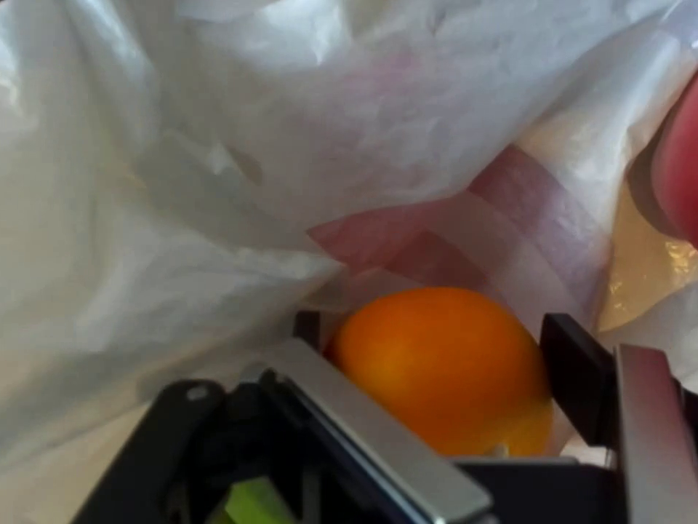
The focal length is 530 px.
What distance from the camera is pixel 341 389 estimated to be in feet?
0.347

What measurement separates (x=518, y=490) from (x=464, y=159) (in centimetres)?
11.0

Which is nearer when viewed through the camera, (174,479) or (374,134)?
(174,479)

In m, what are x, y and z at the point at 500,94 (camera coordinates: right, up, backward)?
(0.045, 0.049, -0.159)

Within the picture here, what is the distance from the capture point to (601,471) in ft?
0.306

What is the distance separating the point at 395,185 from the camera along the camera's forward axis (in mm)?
178

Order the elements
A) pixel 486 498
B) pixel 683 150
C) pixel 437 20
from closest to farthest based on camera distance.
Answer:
pixel 486 498
pixel 437 20
pixel 683 150

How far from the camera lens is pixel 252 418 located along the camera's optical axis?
110 mm

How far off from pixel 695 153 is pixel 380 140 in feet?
0.315

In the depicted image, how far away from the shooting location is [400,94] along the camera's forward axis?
157 mm

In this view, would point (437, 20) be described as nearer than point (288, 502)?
No

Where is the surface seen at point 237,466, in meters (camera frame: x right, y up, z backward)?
(-0.024, -0.043, -0.111)

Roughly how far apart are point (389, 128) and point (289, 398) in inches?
3.53

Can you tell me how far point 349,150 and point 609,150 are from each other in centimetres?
8.6

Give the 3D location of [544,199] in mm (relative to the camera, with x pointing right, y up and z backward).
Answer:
(70, 22, -195)

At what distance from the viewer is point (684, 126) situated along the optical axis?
0.169 meters

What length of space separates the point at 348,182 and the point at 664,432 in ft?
0.377

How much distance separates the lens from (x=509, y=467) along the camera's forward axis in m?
0.092

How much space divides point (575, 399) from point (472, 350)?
3.2cm

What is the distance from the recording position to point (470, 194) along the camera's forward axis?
202 mm

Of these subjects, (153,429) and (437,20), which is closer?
(153,429)

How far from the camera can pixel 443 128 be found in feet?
0.536

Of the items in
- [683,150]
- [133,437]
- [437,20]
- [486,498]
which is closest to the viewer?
[486,498]
